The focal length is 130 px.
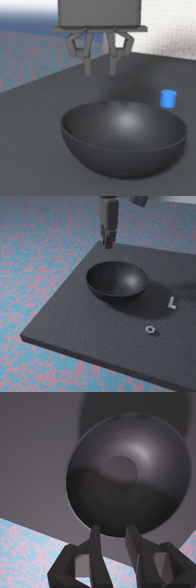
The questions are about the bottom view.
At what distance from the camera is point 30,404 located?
19.1 cm

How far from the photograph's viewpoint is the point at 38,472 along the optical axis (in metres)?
0.22

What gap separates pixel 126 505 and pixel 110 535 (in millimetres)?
66

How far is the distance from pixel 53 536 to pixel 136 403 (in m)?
0.28

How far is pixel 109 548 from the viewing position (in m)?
0.29

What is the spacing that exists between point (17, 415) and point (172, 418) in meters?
0.24

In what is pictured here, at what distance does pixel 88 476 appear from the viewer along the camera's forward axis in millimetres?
222

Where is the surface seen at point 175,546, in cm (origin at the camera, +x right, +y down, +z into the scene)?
(17.6, 12.7, 30.1)

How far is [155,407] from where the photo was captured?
0.682ft

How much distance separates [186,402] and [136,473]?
0.432 feet

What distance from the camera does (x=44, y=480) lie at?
228 millimetres

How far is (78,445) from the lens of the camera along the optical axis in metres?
0.16

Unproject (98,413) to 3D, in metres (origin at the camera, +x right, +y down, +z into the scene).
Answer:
(0.000, -0.118, 0.203)

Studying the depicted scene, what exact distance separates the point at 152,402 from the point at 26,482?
0.802ft

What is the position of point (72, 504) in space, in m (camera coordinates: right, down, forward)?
(-0.036, 0.020, 0.187)

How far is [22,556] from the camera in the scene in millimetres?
1048

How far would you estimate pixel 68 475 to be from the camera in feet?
0.57
